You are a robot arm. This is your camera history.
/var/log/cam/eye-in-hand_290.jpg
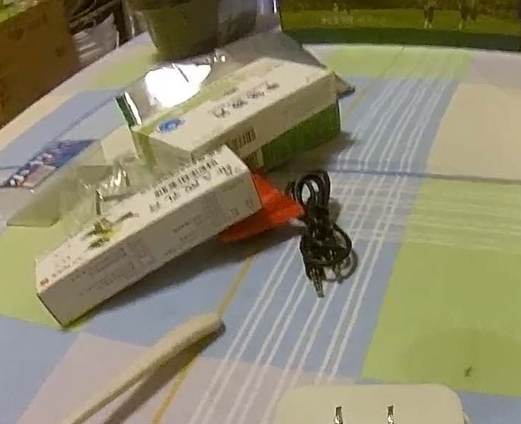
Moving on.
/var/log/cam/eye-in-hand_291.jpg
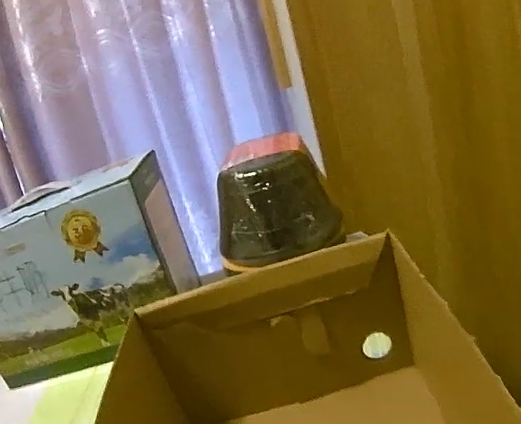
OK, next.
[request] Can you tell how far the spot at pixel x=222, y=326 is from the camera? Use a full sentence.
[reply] The camera is separated from the spot at pixel x=222, y=326 by 41.5 cm.
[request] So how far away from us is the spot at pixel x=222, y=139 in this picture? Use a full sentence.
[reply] The scene depth at the spot at pixel x=222, y=139 is 149.4 cm.
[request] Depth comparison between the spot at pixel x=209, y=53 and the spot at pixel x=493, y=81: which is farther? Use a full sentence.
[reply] Seen from the camera, of the spot at pixel x=209, y=53 and the spot at pixel x=493, y=81 the further one is the spot at pixel x=209, y=53.
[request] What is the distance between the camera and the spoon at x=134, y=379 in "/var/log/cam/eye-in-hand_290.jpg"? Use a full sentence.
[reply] Seen from the camera, the spoon at x=134, y=379 in "/var/log/cam/eye-in-hand_290.jpg" lies at a depth of 22.3 cm.
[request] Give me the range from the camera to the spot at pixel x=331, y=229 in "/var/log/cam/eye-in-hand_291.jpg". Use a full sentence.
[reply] From the look of it, the spot at pixel x=331, y=229 in "/var/log/cam/eye-in-hand_291.jpg" is 52.3 cm from the camera.
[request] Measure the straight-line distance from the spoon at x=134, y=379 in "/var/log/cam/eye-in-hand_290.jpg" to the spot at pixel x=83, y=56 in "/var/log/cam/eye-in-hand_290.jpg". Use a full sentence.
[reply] The distance of the spoon at x=134, y=379 in "/var/log/cam/eye-in-hand_290.jpg" from the spot at pixel x=83, y=56 in "/var/log/cam/eye-in-hand_290.jpg" is about 149.6 cm.
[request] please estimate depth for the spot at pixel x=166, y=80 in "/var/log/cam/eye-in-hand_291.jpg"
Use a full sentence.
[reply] The range from the camera to the spot at pixel x=166, y=80 in "/var/log/cam/eye-in-hand_291.jpg" is 146.1 cm.
